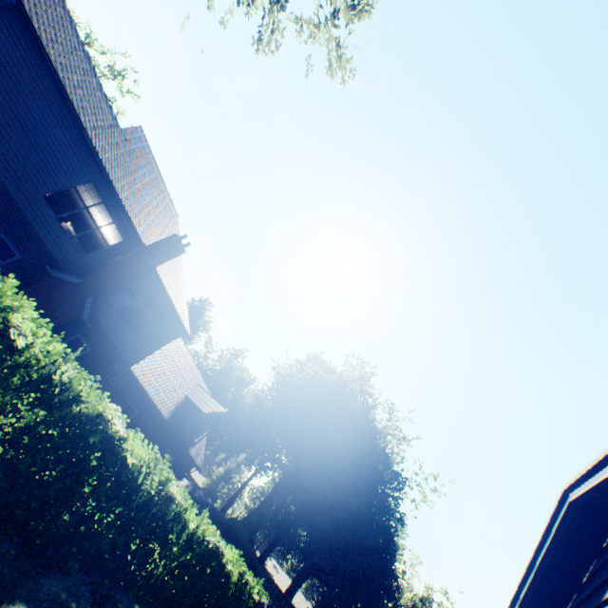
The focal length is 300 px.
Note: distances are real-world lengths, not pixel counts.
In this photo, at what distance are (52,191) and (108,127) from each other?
4.30 metres

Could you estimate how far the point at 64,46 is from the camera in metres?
12.1

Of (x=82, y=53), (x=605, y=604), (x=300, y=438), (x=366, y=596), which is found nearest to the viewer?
(x=605, y=604)

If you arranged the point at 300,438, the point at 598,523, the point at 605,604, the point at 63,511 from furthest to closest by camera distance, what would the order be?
the point at 300,438
the point at 63,511
the point at 598,523
the point at 605,604

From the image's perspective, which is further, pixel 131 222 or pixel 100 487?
pixel 131 222

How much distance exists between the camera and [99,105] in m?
13.8

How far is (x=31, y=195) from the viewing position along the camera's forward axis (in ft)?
39.0

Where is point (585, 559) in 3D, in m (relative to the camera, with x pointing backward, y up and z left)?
(-4.56, -3.82, -4.22)

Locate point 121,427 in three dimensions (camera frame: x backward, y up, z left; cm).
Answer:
(-670, -271, 403)

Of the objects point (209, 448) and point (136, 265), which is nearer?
point (136, 265)

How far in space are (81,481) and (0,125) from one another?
1254 centimetres

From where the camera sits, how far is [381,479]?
3688 cm

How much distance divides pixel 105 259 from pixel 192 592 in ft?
44.9

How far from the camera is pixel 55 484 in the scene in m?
6.06

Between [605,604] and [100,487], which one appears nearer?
[605,604]

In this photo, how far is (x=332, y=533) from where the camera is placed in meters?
47.4

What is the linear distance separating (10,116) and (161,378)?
14355 millimetres

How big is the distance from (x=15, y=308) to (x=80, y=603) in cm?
585

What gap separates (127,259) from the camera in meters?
14.5

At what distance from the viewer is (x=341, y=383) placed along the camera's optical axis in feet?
135

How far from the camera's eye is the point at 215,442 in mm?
70312

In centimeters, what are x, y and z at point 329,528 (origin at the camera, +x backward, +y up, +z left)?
(-4747, -3508, -393)

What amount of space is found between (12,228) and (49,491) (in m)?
10.8
